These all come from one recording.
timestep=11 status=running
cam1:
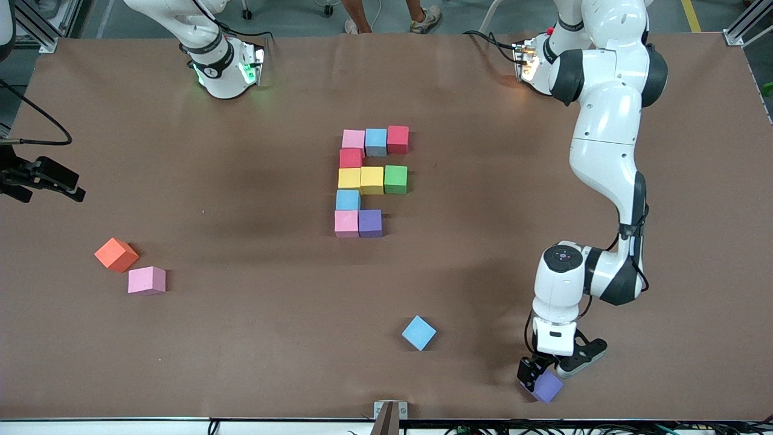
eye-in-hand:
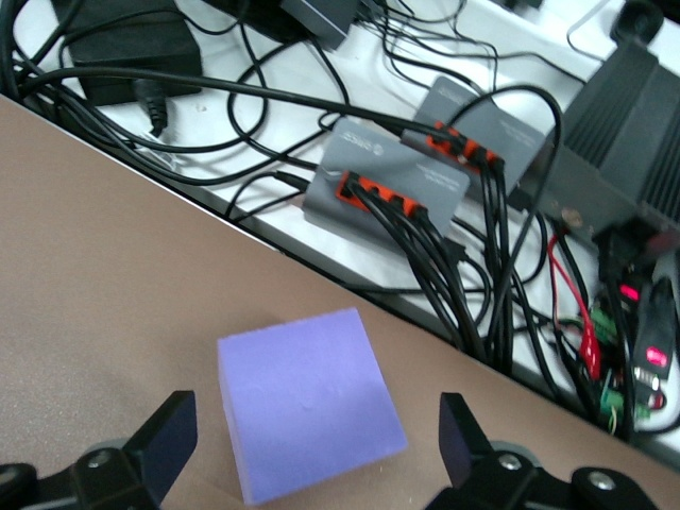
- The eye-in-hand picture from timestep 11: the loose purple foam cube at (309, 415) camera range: 6.0in
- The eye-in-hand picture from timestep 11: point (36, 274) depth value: 8.4in
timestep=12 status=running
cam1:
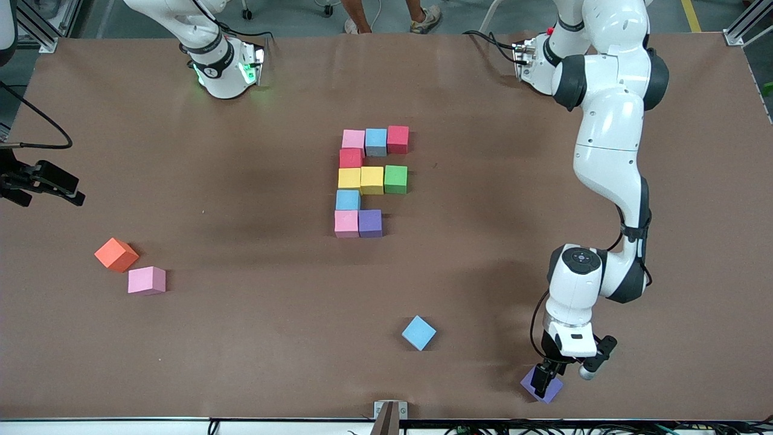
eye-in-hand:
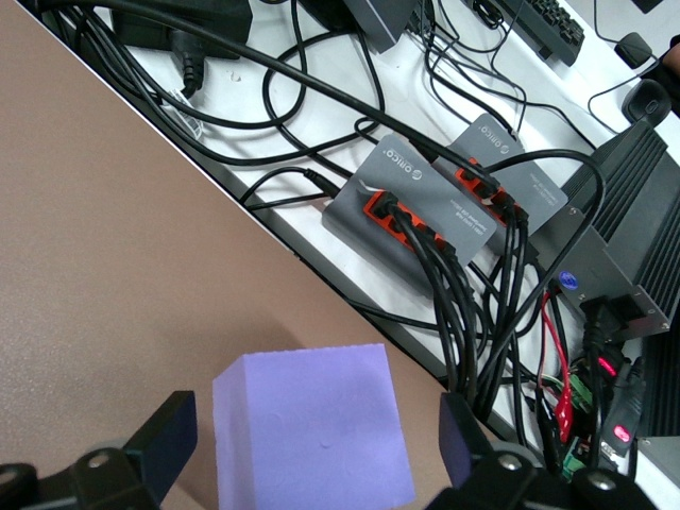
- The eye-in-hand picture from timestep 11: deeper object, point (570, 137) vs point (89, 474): Point (570, 137)
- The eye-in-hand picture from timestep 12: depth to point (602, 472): 3.8in
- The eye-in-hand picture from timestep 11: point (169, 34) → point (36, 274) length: 7.6in
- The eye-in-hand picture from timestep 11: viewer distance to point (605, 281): 11.5in
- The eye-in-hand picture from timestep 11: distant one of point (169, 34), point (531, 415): Point (169, 34)
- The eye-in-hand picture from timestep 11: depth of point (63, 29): 10.7in
